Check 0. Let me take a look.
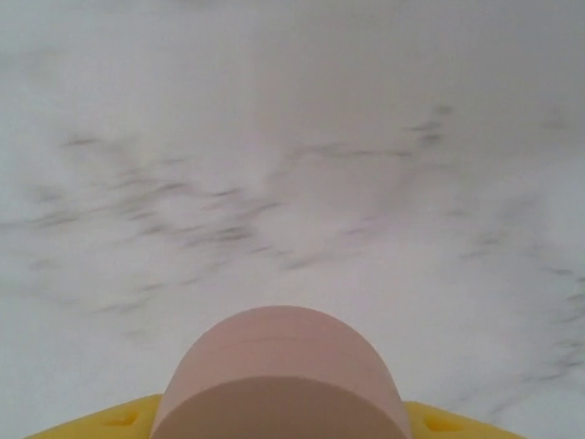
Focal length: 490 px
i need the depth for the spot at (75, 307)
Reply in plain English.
In this image, the depth of the spot at (75, 307) is roughly 20.1 cm.
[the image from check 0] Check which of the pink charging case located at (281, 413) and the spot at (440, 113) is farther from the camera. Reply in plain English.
Ranking the pink charging case located at (281, 413) and the spot at (440, 113) by depth, the farther comes out as the spot at (440, 113).
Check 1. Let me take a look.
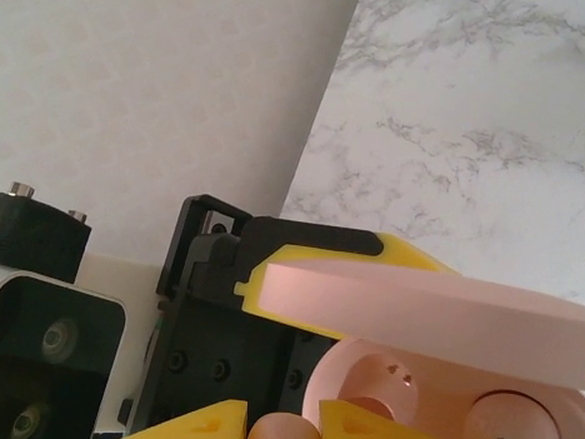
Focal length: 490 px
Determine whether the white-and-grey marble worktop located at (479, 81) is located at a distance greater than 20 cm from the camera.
Yes.
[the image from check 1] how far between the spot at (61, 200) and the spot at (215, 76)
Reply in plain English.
The spot at (61, 200) and the spot at (215, 76) are 27.6 cm apart.
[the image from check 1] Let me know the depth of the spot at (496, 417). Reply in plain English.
The spot at (496, 417) has a depth from the camera of 8.2 cm.
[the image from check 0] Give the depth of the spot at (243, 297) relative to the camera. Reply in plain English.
The spot at (243, 297) lies at roughly 18.9 cm from the camera.
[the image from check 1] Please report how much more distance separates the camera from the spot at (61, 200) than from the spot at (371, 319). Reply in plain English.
The extra depth of the spot at (61, 200) over the spot at (371, 319) is 57.5 cm.
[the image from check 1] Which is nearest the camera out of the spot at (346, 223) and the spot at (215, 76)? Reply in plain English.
Between the spot at (215, 76) and the spot at (346, 223), the nearer to the camera turns out to be the spot at (346, 223).
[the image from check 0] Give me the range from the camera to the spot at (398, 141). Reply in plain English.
The estimated depth of the spot at (398, 141) from the camera is 17.6 cm.
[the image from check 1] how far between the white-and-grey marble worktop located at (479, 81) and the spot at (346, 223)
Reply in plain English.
A string stretched from the white-and-grey marble worktop located at (479, 81) to the spot at (346, 223) would measure 22.0 cm.
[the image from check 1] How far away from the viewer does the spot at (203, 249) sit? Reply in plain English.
The camera sees the spot at (203, 249) at a depth of 13.8 cm.
